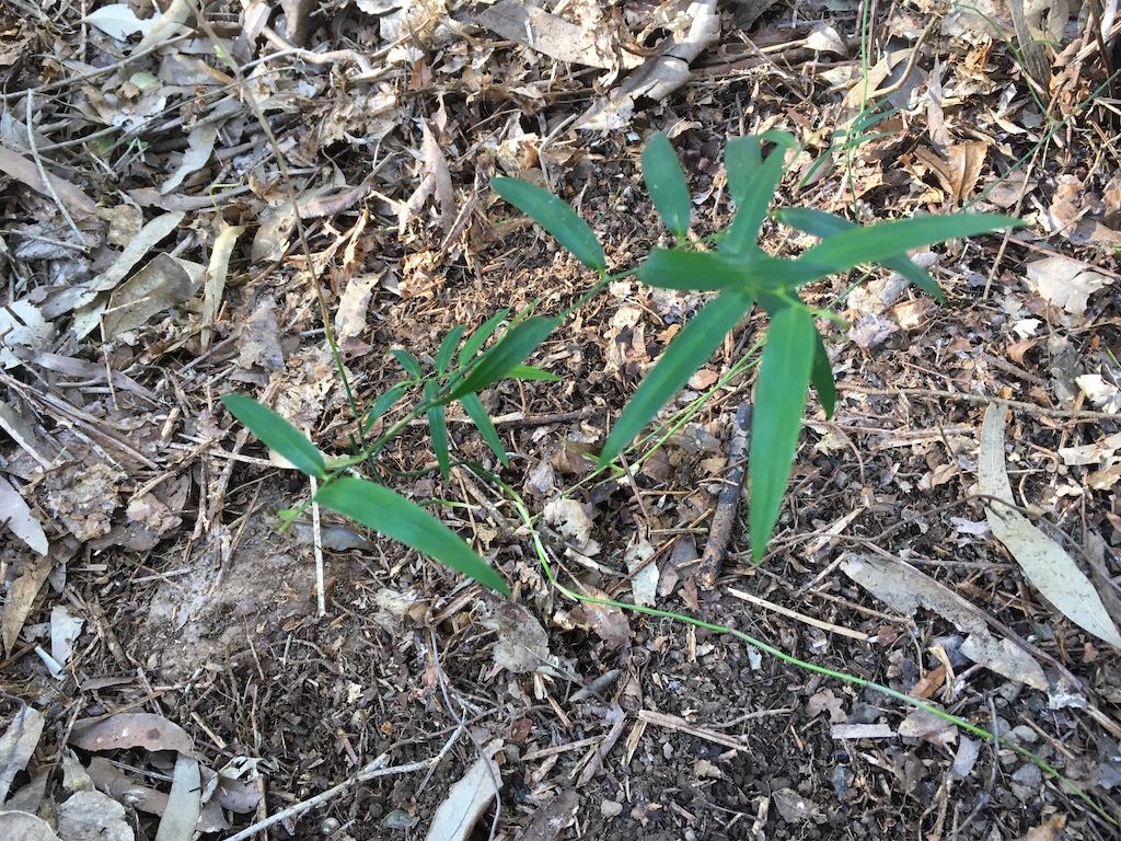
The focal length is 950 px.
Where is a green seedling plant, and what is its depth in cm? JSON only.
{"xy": [683, 356], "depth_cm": 24.4}
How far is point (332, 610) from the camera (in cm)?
38.1
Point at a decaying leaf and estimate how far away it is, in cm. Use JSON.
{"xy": [946, 607], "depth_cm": 33.5}
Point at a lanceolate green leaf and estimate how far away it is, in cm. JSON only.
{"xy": [777, 416], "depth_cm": 22.7}
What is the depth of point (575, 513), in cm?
38.1
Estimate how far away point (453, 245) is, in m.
0.46
